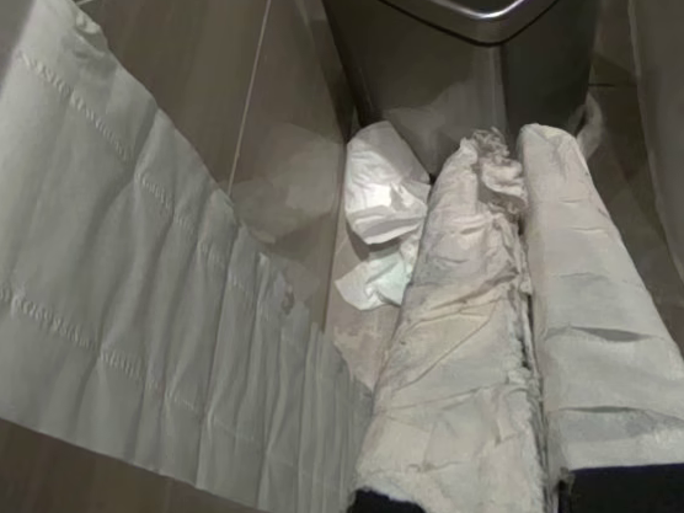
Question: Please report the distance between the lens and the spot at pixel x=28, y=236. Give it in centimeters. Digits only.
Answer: 19.6

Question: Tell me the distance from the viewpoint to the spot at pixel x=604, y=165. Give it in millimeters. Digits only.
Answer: 830

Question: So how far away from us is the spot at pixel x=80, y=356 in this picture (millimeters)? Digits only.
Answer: 216

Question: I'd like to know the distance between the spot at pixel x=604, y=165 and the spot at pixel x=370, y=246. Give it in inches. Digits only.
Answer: 10.5

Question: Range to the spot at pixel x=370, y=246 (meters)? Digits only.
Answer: 0.819

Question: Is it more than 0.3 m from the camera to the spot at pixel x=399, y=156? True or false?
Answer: True

